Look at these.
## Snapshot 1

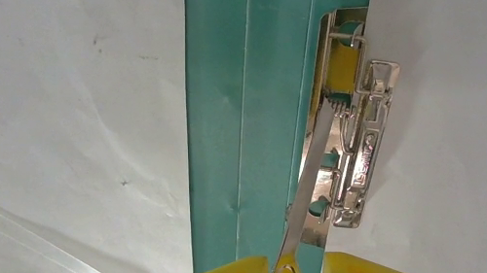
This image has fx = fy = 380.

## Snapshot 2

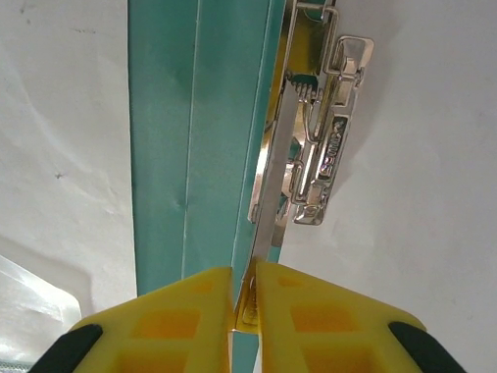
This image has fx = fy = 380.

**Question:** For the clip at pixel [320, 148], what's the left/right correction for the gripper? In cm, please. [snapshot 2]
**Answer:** 2.5 centimeters right.

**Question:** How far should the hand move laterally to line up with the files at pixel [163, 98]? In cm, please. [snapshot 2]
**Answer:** 2.6 centimeters left.

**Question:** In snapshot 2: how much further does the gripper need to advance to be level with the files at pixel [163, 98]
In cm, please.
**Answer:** 4.7 centimeters.

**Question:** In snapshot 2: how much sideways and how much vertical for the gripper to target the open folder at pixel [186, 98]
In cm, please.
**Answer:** 1.8 centimeters left; 3.1 centimeters up.

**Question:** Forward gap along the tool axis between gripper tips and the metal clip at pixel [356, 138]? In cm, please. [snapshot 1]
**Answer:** 5.6 centimeters.

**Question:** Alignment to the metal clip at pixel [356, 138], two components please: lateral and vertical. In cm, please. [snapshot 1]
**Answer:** 2.3 centimeters right; 0.9 centimeters up.

